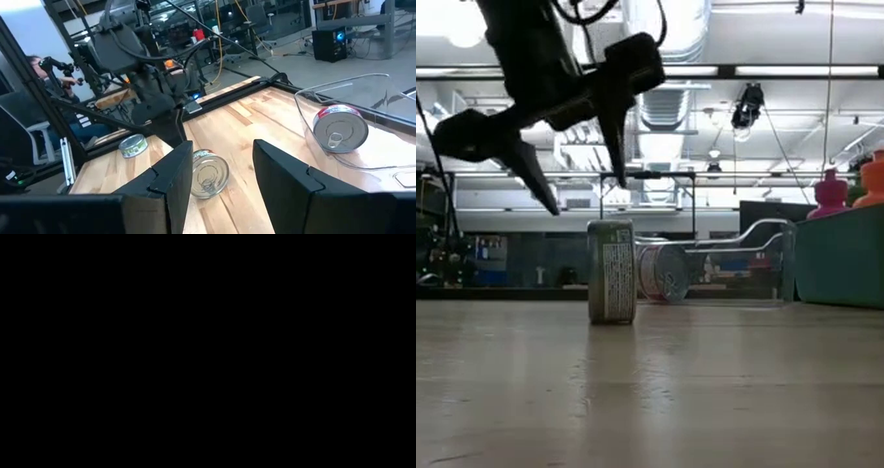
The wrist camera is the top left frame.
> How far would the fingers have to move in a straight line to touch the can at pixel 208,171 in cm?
approx. 28.9 centimetres
